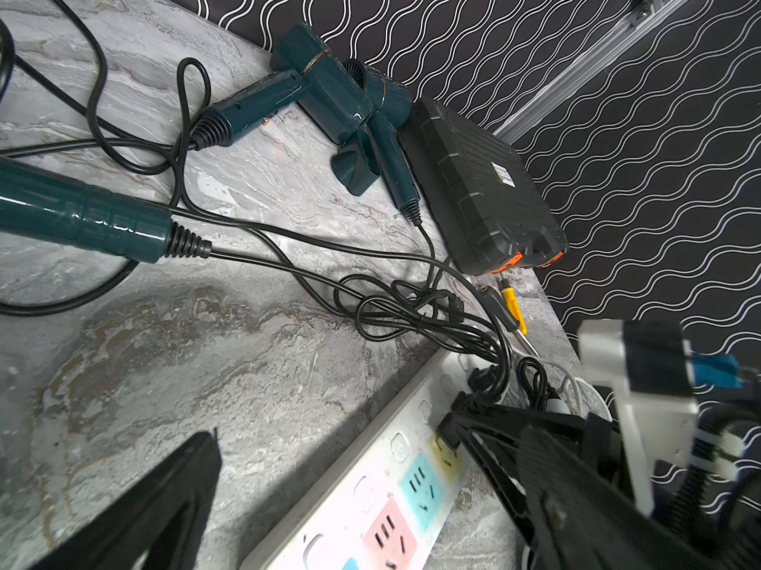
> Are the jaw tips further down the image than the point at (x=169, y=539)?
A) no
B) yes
A)
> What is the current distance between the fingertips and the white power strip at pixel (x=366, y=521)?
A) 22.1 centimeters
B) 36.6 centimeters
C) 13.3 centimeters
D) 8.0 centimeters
C)
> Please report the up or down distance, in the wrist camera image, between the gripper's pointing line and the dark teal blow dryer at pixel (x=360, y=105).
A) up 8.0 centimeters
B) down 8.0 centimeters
A)
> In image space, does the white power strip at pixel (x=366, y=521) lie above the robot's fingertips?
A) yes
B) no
B)
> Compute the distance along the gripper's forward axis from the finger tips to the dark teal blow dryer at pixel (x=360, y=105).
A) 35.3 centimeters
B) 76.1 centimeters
A)
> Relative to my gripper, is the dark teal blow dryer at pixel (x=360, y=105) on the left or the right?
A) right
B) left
B)
